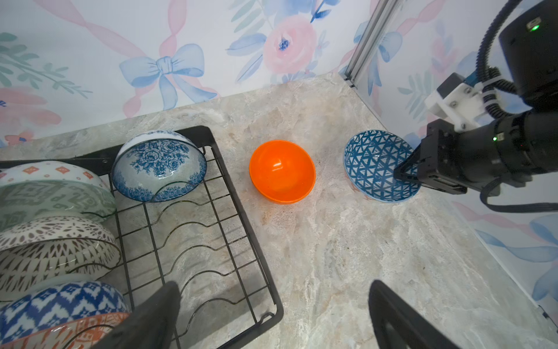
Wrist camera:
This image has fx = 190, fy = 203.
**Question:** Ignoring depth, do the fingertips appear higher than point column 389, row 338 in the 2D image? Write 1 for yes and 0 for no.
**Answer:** 1.

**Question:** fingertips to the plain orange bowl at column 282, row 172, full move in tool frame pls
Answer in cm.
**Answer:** Using the gripper's own axes, the move from the fingertips to the plain orange bowl at column 282, row 172 is 1.8 cm right, 6.0 cm down and 26.0 cm forward.

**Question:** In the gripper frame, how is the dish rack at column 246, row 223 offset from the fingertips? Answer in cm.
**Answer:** The fingertips will meet the dish rack at column 246, row 223 after a gripper-frame move of 3.8 cm left, 9.1 cm down and 16.4 cm forward.

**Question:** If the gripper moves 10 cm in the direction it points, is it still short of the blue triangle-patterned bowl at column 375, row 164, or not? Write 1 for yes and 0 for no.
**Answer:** 1

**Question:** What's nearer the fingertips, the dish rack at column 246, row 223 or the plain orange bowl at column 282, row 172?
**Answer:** Between the dish rack at column 246, row 223 and the plain orange bowl at column 282, row 172, the closer to the fingers is the dish rack.

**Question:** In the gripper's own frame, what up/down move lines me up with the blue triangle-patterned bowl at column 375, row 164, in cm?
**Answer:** The up/down move of the end effector in its own frame that lines it up with the blue triangle-patterned bowl at column 375, row 164 is 4.0 cm down.

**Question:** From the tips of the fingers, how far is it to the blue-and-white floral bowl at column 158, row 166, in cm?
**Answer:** The gap between the jaw tips and the blue-and-white floral bowl at column 158, row 166 is about 29.8 cm.

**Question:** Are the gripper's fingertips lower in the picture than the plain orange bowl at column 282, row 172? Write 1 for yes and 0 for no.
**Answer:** 1.

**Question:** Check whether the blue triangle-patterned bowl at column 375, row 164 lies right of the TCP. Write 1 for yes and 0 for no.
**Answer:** 1

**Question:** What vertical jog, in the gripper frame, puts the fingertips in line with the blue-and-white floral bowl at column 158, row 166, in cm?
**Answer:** In the end effector's frame, the vertical correction needed to align with the blue-and-white floral bowl at column 158, row 166 is 3.6 cm down.

